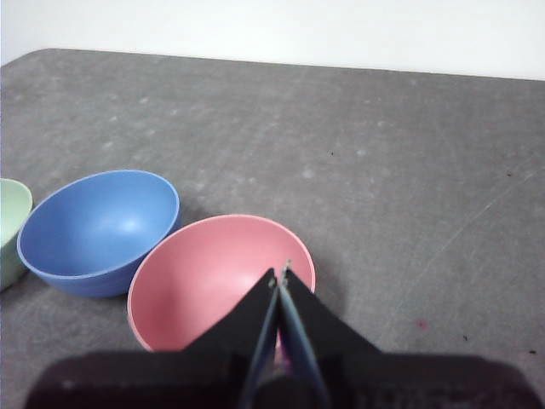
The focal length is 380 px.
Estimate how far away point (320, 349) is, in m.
0.08
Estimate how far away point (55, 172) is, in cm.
55.2
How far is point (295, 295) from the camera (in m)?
0.11
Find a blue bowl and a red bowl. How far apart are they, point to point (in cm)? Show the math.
Blue bowl: pixel (98, 225), depth ≈ 43.4 cm
Red bowl: pixel (209, 285), depth ≈ 37.3 cm
Difference across the image ≈ 14.6 cm
Depth difference = 43.4 - 37.3 = 6.1 cm
Total distance = √(difference across the image² + depth difference²) = √(14.6² + 6.1²) = 15.8 cm
